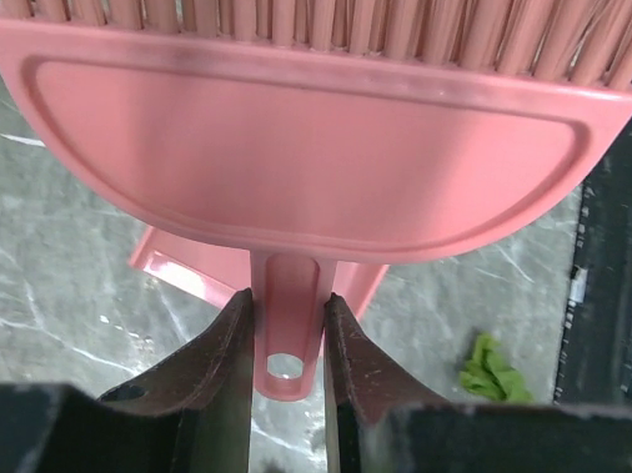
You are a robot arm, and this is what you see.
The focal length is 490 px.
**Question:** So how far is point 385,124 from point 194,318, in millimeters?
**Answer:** ~242 mm

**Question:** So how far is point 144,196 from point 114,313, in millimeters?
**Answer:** ~211 mm

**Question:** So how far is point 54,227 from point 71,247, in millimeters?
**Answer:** ~15 mm

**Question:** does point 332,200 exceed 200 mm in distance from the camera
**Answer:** No.

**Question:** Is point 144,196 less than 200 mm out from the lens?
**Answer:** Yes.

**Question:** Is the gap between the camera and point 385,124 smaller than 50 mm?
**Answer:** No.

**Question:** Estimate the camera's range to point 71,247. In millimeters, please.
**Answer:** About 293 mm from the camera.

